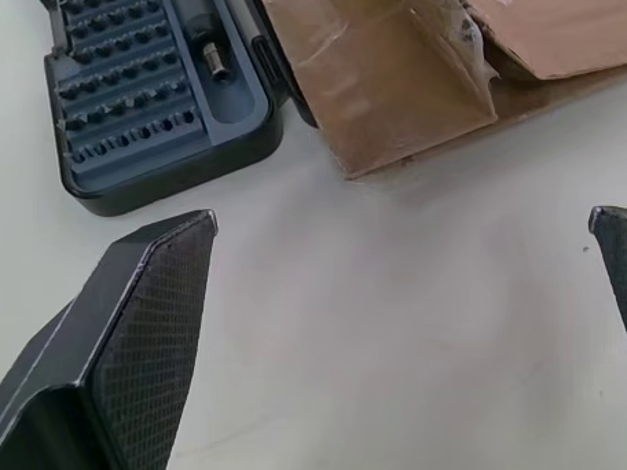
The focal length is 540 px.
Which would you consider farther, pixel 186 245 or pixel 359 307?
pixel 359 307

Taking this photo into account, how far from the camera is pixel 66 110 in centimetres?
20.4

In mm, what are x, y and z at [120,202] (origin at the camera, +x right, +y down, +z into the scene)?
(-66, -11, 188)

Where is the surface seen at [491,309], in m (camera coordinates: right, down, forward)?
(0.049, 0.021, 0.150)

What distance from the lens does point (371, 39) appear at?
179 mm

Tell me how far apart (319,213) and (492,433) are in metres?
0.082

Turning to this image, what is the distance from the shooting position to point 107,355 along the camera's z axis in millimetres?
62

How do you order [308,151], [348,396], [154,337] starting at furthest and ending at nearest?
[308,151] → [348,396] → [154,337]

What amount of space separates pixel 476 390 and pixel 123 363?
0.337 ft

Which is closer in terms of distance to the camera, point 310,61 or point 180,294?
point 180,294

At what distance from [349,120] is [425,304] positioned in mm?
62

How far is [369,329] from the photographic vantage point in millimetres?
154

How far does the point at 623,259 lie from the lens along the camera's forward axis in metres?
0.092

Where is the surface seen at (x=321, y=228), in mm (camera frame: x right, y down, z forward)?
(3, -2, 176)

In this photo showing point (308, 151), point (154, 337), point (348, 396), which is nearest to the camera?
point (154, 337)

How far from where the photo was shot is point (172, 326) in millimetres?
80

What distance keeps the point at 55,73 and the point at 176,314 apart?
175 millimetres

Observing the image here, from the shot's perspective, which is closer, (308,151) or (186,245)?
(186,245)

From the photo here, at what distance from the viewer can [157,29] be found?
210 millimetres

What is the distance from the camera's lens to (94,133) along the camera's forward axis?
0.192 metres

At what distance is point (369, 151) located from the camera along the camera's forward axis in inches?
6.50

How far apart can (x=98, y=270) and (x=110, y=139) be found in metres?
0.124

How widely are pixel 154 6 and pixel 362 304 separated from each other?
0.152 metres
